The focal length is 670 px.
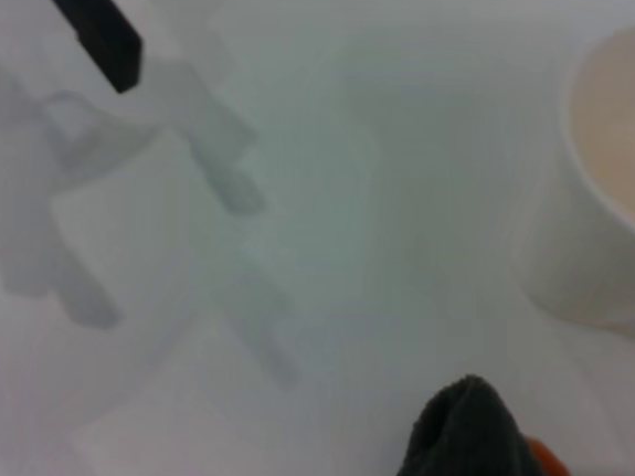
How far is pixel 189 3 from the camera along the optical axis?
0.934ft

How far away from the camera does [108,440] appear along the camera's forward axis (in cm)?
21.7

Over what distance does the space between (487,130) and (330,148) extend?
0.064 metres

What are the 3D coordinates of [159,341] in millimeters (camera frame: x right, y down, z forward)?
(-53, 35, 229)

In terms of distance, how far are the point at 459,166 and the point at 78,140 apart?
146 millimetres

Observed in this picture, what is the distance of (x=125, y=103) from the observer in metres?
0.265

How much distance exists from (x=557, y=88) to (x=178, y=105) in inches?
6.09

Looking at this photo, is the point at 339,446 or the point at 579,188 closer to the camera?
the point at 579,188

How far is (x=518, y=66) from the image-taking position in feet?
0.917

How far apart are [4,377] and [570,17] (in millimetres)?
264

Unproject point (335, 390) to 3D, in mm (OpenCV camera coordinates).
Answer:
(6, 51, 225)

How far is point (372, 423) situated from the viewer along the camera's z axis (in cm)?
22.1

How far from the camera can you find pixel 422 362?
23.0 centimetres

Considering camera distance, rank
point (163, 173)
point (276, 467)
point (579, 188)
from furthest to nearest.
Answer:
point (163, 173) → point (276, 467) → point (579, 188)

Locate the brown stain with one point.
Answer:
(551, 468)

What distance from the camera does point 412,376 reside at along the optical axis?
22.8 cm

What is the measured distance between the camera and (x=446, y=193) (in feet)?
0.838
